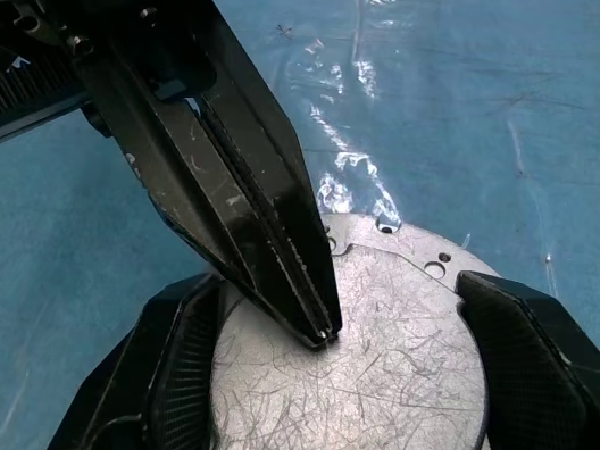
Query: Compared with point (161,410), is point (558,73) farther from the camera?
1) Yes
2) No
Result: 1) Yes
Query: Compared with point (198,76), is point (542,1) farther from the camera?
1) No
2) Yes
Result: 2) Yes
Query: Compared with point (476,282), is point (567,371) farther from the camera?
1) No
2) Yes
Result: 1) No
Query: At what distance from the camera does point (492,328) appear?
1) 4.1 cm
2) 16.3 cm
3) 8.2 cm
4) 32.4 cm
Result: 3) 8.2 cm
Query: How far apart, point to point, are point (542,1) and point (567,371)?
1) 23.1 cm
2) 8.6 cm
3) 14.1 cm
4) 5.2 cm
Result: 1) 23.1 cm
